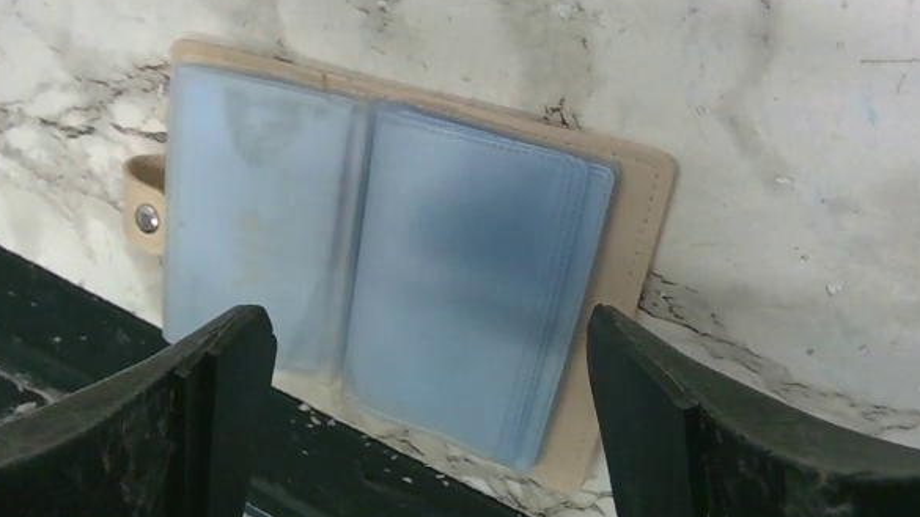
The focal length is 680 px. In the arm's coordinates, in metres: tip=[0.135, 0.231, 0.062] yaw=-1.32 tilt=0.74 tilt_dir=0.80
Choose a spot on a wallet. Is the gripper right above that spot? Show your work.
Wallet: at (425, 223)
Going straight down, the gripper lands at: (500, 267)
Error right in the image ≈ -0.023 m
Error up in the image ≈ 0.010 m
Image right, in the arm's axes = (cos(yaw), sin(yaw)) = (cos(-1.32), sin(-1.32)) = (0.248, -0.969)
Image up, in the arm's axes = (-sin(yaw), cos(yaw)) = (0.969, 0.248)
Move = error right × image right + error up × image up = -0.023 × (0.248, -0.969) + 0.010 × (0.969, 0.248) = (0.004, 0.025) m
Target = tip + move = (0.135, 0.231) + (0.004, 0.025) = (0.139, 0.256) m
Length of the move = √(0.004² + 0.025²) = 0.025 m
Lined up (within 0.02 m)? 0.025 ≥ 0.02, so no
